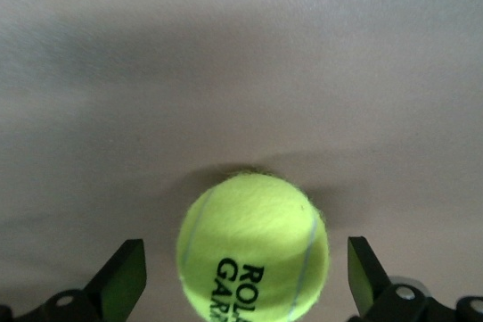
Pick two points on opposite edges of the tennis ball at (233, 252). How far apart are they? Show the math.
True size ≈ 6.5 cm
Opposite edges: (176, 252), (328, 252)
Size in pixels = 328 − 176 = 152 px
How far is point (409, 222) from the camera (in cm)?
19.9
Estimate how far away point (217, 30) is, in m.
0.16
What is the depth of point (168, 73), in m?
0.17
